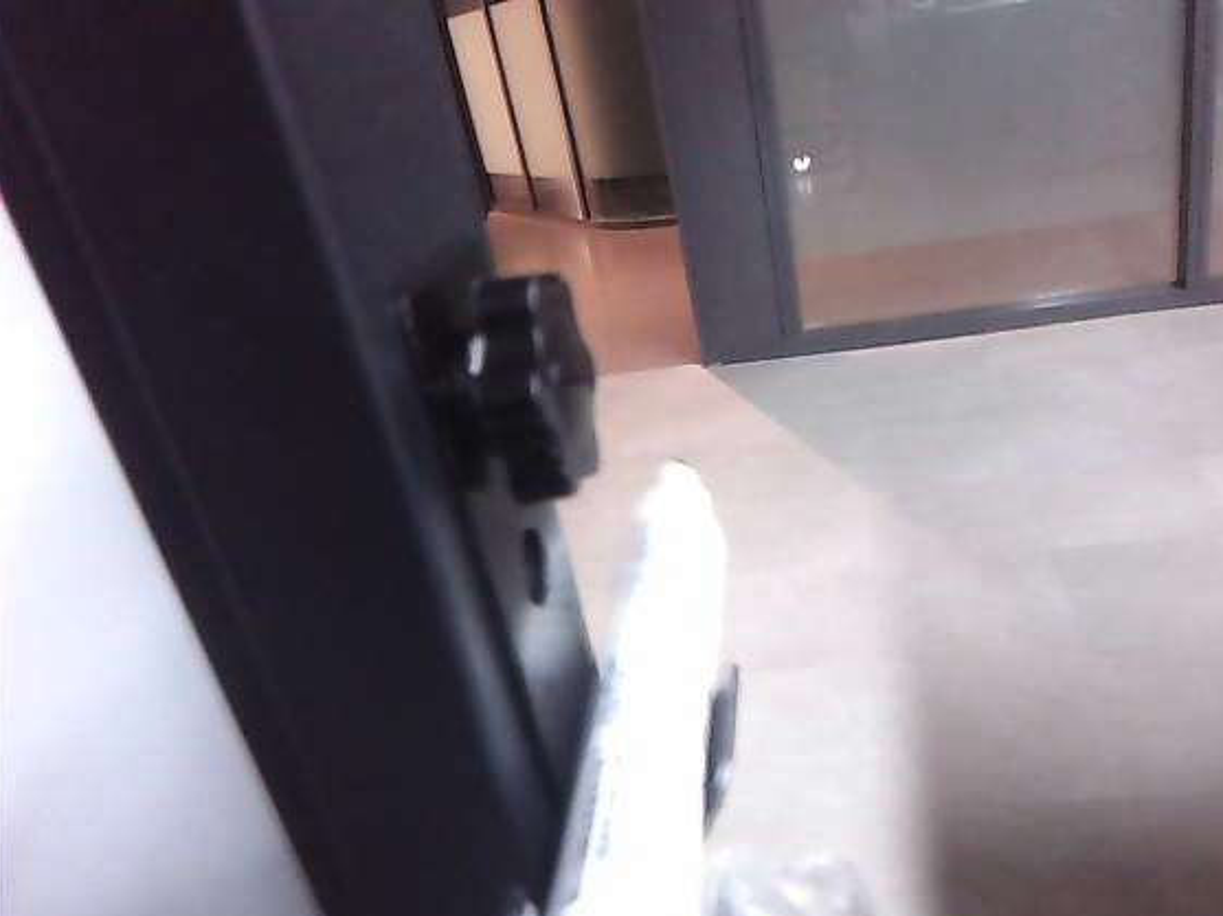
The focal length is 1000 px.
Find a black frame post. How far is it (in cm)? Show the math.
Position in the image: (284, 550)
Endpoints: (164, 557), (591, 366)
Apparent size = sqrt((591 - 164)**2 + (557 - 366)**2) = 468 px
True size ~ 4.5 cm
Depth = focal length * true size / apparent size = 1000 * 4.5 / 468 = 9.6 cm
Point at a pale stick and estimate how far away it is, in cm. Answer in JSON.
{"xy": [653, 747], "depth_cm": 11.0}
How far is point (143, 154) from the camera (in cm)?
7.7
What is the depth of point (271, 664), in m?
0.098
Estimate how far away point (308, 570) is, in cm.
9.3
